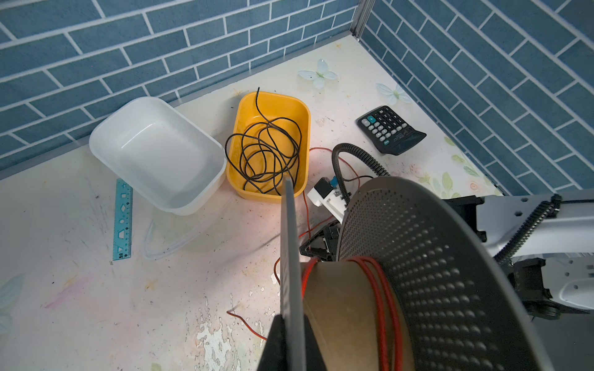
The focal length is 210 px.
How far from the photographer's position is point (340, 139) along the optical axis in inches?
21.84

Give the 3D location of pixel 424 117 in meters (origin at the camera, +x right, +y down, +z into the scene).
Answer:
(0.405, -0.238, 0.622)

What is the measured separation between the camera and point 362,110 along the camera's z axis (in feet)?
1.96

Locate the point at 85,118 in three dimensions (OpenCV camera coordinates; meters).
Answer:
(-0.445, -0.173, 0.456)

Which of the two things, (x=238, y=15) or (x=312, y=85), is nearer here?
(x=238, y=15)

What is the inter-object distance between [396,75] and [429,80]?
11.4 centimetres

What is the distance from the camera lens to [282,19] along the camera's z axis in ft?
1.81

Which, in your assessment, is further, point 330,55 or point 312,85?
point 330,55

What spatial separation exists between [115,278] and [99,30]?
1.349 ft

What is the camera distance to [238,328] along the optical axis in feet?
1.26

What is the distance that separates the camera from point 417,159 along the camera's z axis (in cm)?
56.8

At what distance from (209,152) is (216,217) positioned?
140mm

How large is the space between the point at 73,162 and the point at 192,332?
419 mm

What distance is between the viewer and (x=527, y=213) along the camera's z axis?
0.23 meters

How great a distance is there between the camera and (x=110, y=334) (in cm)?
35.7

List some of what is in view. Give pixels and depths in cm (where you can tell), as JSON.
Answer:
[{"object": "orange-red cable", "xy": [380, 305]}, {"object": "blue ruler", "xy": [122, 218], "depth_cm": 41.8}]

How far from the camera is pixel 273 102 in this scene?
0.50 meters

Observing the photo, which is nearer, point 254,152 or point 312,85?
point 254,152
